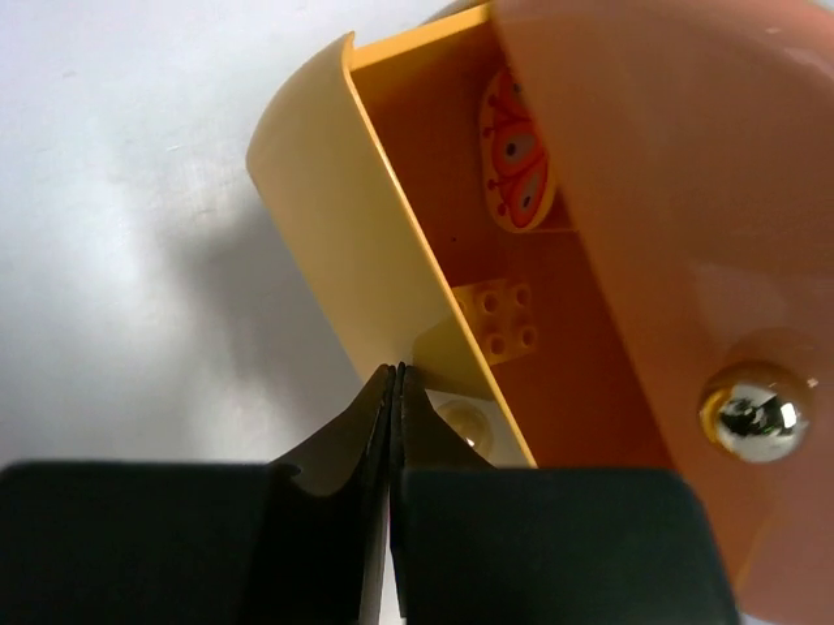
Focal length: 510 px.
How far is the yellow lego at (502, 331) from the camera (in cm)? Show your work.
Actual span ≈ 3.2 cm
Endpoints: (490, 281), (510, 360)
Span in pixels = √((510 − 490)² + (360 − 281)²) = 81 px
Distance = focal length × actual span ÷ span in pixels = 510 × 3.2 ÷ 81 = 20.1 cm
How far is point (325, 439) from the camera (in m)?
0.090
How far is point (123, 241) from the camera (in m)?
0.232
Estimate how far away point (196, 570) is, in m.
0.030
